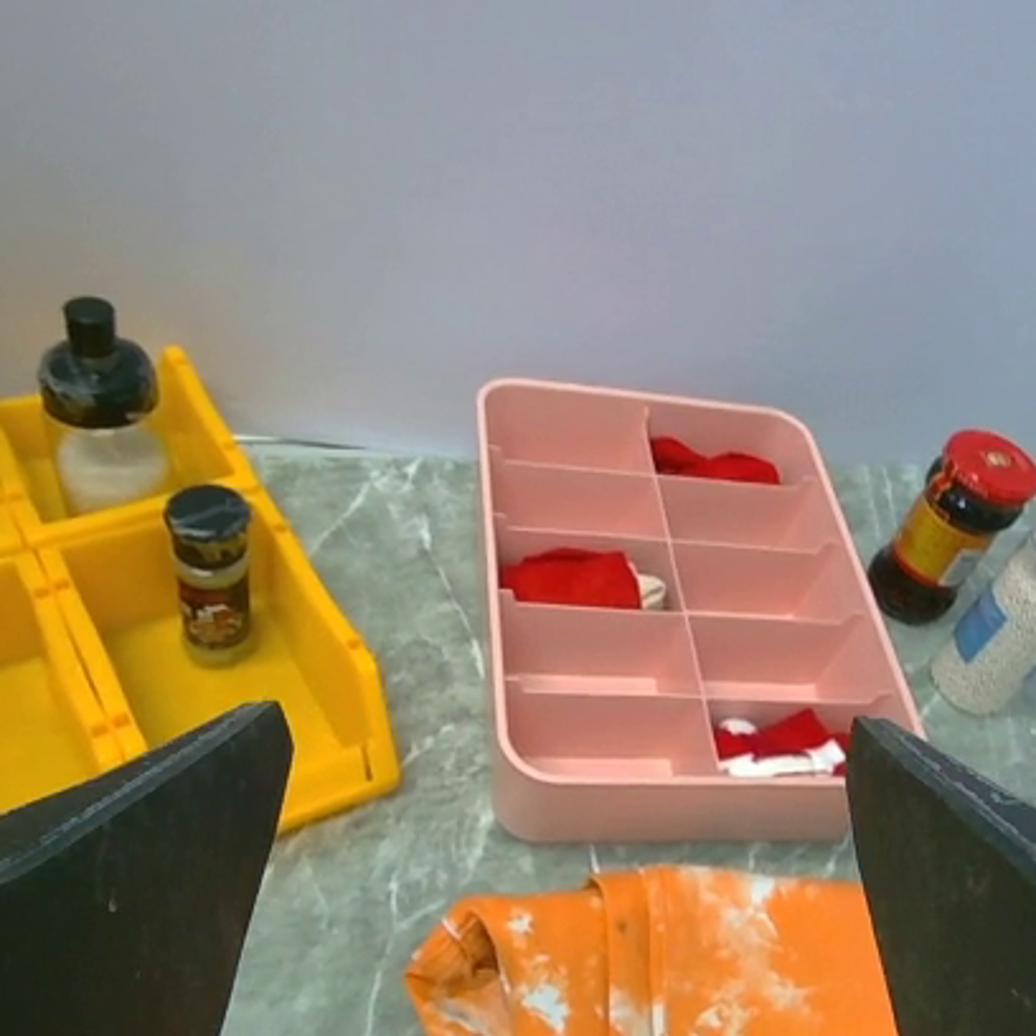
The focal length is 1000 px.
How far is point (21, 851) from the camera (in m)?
0.089
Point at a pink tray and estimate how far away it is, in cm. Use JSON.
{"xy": [605, 697], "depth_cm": 53.4}
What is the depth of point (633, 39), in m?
0.543
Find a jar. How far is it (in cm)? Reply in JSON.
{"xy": [983, 481], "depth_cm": 62.8}
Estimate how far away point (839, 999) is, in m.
0.481
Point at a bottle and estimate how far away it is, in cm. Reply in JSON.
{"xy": [97, 382], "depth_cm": 52.4}
